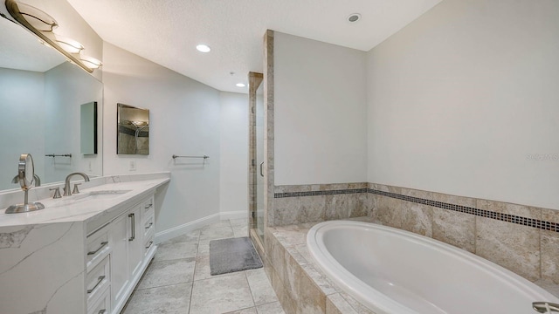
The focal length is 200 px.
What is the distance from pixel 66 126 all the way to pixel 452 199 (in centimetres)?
301

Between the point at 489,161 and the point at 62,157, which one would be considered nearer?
the point at 489,161

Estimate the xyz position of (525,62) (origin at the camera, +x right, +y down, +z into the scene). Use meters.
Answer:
(1.35, -0.52, 1.07)

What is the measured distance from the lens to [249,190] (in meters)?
2.76

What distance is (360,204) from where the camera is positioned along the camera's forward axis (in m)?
2.12

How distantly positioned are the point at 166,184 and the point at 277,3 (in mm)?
2453

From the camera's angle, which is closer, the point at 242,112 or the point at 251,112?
the point at 251,112

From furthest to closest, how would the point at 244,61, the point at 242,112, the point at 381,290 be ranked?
1. the point at 242,112
2. the point at 244,61
3. the point at 381,290

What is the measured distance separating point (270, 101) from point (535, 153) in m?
1.71

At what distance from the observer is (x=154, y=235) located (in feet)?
6.90

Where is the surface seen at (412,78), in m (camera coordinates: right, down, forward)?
(1.14, -0.68, 1.67)

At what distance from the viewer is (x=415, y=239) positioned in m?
1.46

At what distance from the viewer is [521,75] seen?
108 cm

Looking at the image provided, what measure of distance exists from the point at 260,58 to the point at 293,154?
1.28 m

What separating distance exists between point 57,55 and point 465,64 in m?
2.98

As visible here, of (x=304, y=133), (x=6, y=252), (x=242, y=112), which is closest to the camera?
(x=6, y=252)

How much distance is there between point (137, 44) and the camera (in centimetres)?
211

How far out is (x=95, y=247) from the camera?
1.09 meters

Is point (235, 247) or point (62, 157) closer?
point (62, 157)

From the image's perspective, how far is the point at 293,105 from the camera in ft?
6.14

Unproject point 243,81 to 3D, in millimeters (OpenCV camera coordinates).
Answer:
(-545, -1136, 2941)

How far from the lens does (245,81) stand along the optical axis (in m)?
2.95

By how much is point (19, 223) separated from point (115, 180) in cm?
147
